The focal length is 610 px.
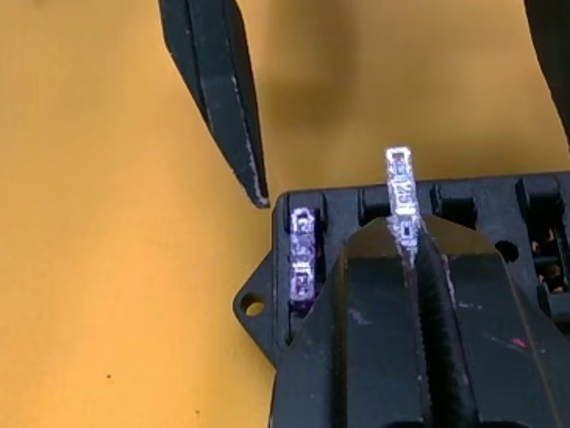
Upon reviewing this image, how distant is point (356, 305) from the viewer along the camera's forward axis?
70 millimetres

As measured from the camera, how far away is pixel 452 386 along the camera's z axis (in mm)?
63

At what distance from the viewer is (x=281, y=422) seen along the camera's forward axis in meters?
0.06

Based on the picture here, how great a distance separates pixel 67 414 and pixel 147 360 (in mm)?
20

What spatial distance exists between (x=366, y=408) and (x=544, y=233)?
0.253 ft

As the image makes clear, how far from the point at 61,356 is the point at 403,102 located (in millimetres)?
108

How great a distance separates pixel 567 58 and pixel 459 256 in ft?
0.27

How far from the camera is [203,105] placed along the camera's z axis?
0.435 feet

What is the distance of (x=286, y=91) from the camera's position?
0.17m

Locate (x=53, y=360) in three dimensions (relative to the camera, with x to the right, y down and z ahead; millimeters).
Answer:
(-53, 34, 148)

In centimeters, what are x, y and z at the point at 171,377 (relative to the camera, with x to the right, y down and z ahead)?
(-2.5, 3.7, 14.3)

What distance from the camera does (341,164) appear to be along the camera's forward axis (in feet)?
0.53

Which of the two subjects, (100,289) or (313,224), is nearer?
(313,224)

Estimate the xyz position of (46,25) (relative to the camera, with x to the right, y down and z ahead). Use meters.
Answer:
(-0.075, -0.059, 0.197)

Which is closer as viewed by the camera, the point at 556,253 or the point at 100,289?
the point at 556,253

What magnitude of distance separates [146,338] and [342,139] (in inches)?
2.78

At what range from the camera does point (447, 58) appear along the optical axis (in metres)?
0.17

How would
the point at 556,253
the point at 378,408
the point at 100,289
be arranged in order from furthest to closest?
the point at 100,289 > the point at 556,253 > the point at 378,408

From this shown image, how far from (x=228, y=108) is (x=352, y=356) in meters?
0.08

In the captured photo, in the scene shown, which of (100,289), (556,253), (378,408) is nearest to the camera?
(378,408)

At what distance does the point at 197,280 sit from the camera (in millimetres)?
152

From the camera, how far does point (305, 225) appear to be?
0.12 metres

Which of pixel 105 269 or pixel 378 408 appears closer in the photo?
pixel 378 408
